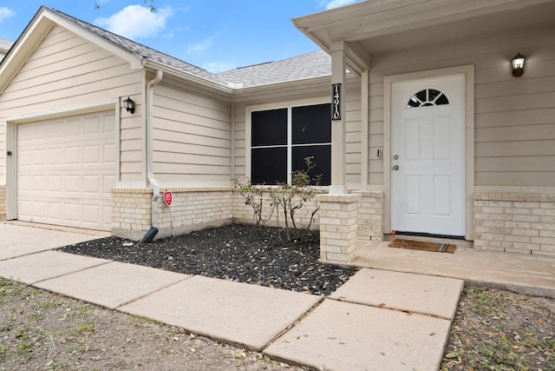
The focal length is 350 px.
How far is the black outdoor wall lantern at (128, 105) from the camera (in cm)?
514.1
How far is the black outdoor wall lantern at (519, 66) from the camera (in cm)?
399.6
